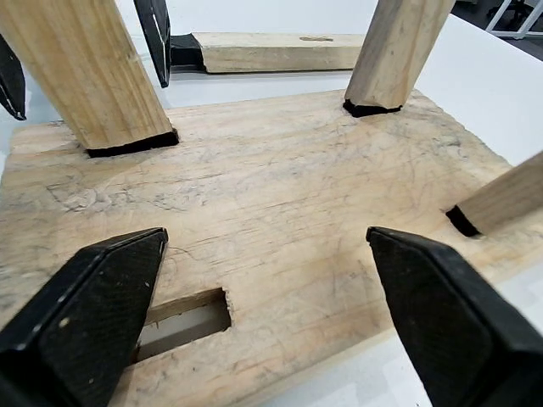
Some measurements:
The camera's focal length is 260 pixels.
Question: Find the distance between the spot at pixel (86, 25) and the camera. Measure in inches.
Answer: Depth: 3.7 inches.

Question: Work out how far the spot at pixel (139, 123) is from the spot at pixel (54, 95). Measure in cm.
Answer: Just about 3.2 centimeters.

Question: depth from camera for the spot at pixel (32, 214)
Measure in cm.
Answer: Roughly 10.2 centimeters from the viewpoint.

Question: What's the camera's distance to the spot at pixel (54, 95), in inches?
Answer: The camera is 4.1 inches from the spot at pixel (54, 95).

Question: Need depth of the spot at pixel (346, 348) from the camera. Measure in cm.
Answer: It's 8.5 centimeters away.

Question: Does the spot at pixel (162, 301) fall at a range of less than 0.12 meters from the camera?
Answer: Yep.

